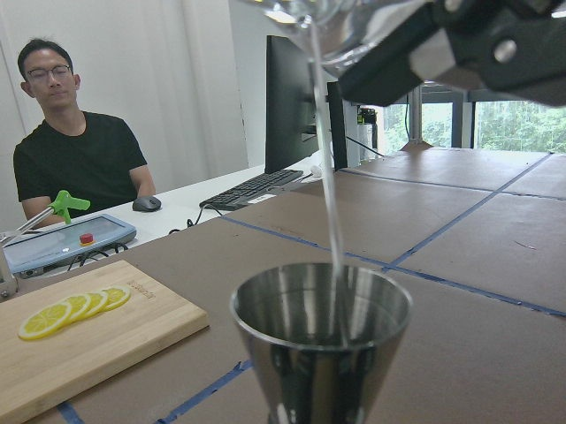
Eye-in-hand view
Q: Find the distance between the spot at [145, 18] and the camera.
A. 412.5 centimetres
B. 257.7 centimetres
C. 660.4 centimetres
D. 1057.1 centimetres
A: B
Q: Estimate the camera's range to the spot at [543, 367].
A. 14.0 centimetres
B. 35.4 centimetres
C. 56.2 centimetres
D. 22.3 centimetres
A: B
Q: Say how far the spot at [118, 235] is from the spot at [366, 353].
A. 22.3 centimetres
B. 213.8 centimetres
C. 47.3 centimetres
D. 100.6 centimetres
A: D
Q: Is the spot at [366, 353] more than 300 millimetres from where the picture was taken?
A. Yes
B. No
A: B
